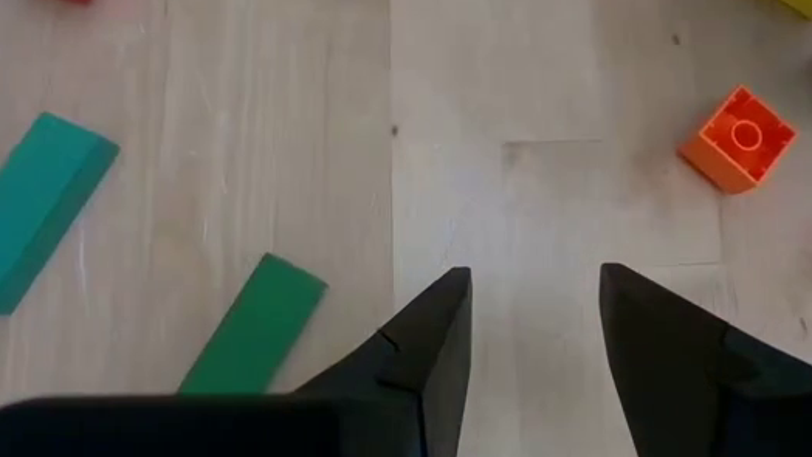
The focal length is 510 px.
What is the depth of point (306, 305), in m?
0.183
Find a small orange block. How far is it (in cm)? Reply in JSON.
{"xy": [739, 140], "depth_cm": 21.3}
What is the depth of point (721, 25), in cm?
24.2
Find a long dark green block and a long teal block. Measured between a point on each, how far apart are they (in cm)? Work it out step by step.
Long dark green block: at (256, 327), depth ≈ 17.9 cm
Long teal block: at (39, 208), depth ≈ 18.0 cm
Difference across the image ≈ 9.0 cm
Depth difference = 18.0 - 17.9 = 0.1 cm
Straight-line distance = √(difference across the image² + depth difference²) = √(9.0² + 0.1²) = 9.0 cm
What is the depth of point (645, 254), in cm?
21.3
